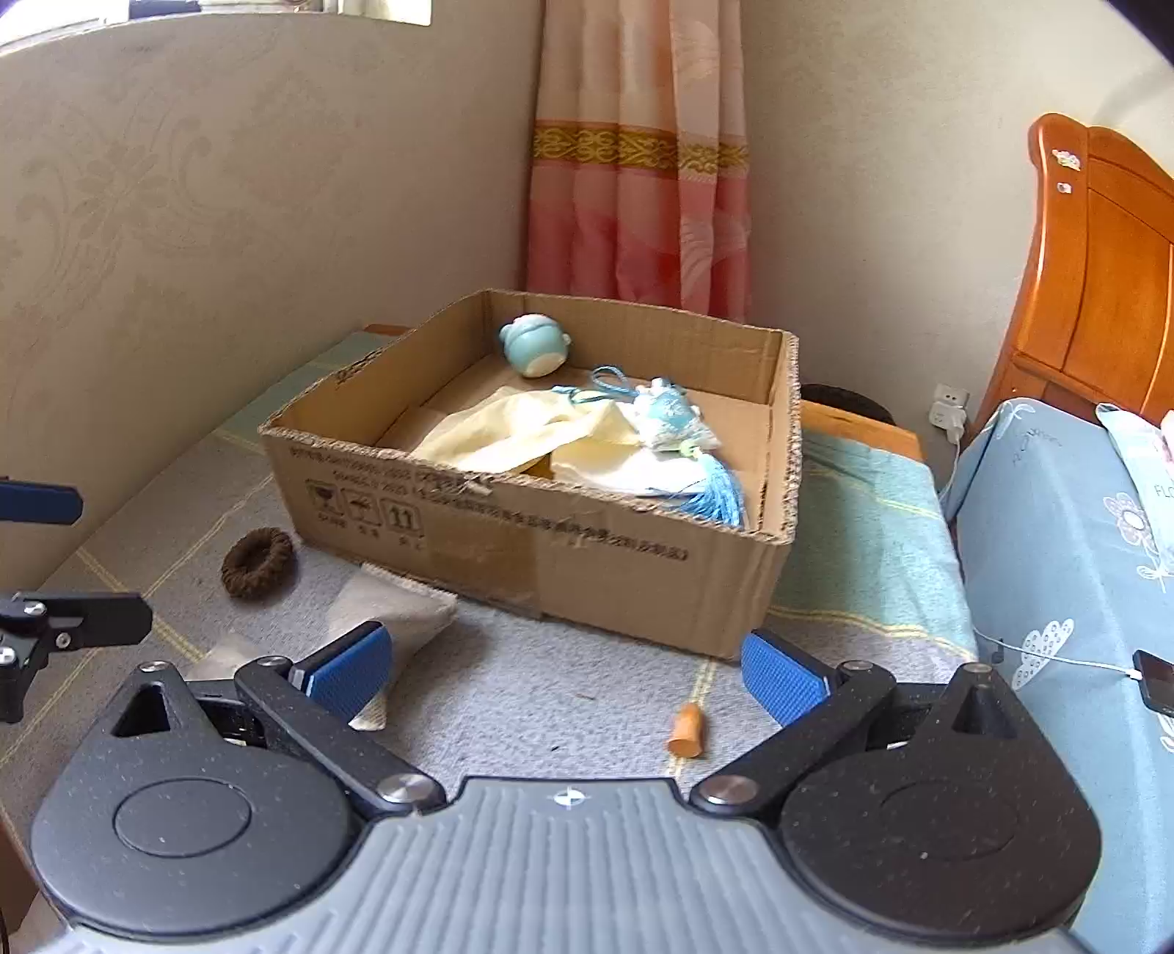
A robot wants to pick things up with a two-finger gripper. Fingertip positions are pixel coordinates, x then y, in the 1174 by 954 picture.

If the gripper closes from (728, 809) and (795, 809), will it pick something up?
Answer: No

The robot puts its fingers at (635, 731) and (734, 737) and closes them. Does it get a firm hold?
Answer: Yes

